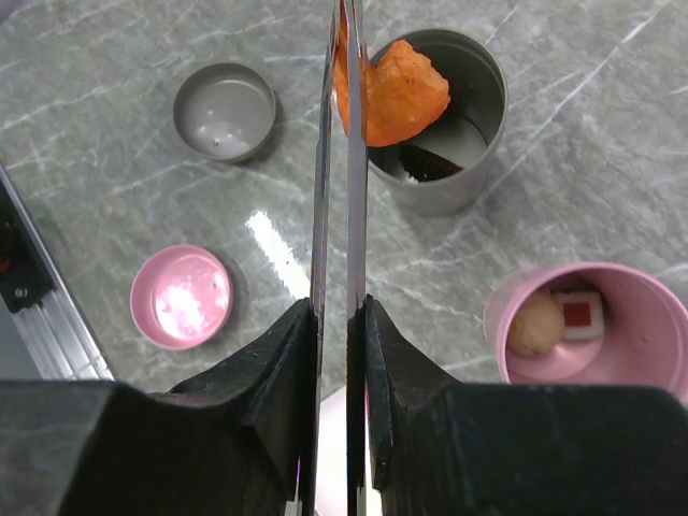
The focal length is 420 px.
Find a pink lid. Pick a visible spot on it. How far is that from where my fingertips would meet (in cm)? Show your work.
Where the fingertips would meet: pixel (336, 308), depth: about 14.9 cm
Pink lid: pixel (183, 298), depth: about 47.3 cm
Forward = object depth - fingertip depth = 47.3 - 14.9 = 32.4 cm
Right of the fingertips: about -18.4 cm
Down from the fingertips: about 2.9 cm
Straight-line distance = sqrt(forward^2 + right^2 + down^2) = sqrt(32.4^2 + (-18.4)^2 + 2.9^2) = 37.4 cm
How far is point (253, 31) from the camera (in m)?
0.481
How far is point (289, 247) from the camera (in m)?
0.458
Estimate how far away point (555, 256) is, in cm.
39.5
